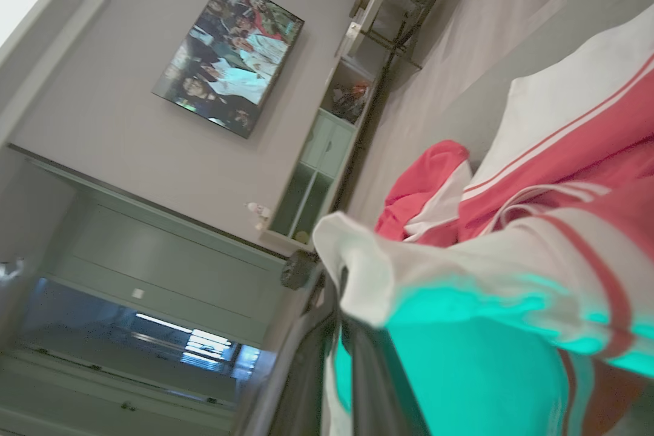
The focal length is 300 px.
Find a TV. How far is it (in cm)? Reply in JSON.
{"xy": [222, 71], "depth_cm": 226.5}
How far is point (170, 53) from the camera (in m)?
2.252
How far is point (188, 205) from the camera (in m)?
2.220
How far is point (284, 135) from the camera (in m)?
2.406
